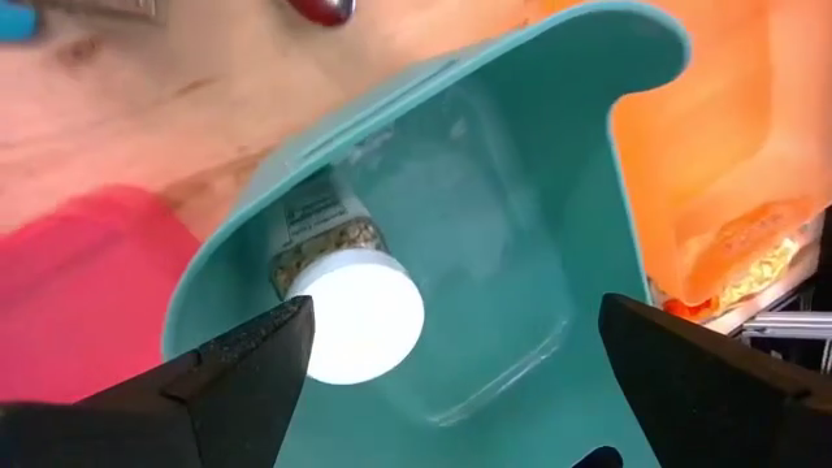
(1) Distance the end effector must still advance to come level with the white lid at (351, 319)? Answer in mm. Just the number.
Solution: 17
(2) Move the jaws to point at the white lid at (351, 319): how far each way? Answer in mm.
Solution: left 31, down 13
